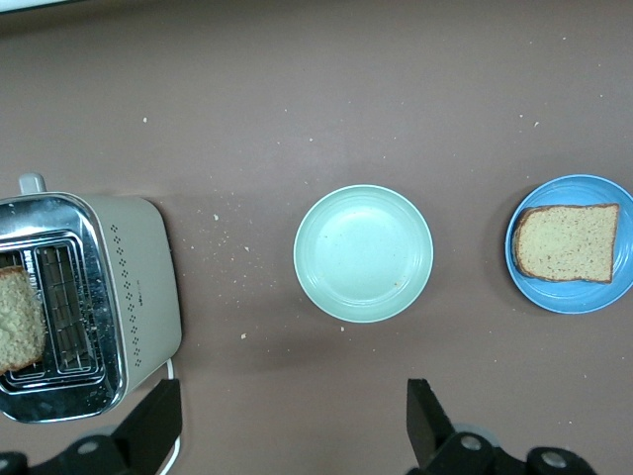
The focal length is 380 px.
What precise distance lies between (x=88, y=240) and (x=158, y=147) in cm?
22.1

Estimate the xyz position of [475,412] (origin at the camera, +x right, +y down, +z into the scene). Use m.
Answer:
(0.240, 0.263, 0.587)

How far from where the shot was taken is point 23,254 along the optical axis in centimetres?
40.0

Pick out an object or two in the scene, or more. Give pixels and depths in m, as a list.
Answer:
- toaster (138, 287): 0.460 m

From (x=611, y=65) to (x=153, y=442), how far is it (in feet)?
2.295

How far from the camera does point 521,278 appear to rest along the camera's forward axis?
1.817 feet

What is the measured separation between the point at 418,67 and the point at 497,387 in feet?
1.613

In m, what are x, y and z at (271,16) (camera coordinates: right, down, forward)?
(-0.070, -0.325, 0.549)

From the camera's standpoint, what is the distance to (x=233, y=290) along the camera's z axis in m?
0.584

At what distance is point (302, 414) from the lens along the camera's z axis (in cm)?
59.6

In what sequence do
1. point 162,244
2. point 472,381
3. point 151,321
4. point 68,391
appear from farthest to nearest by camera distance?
1. point 472,381
2. point 162,244
3. point 151,321
4. point 68,391

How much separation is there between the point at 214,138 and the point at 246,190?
91 mm

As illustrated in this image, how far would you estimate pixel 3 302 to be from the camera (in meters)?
0.394

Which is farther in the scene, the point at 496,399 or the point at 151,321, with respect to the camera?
the point at 496,399

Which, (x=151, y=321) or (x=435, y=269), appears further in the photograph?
(x=435, y=269)

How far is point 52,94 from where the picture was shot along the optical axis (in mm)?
569

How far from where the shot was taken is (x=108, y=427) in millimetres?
585

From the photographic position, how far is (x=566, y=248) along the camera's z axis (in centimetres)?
53.5
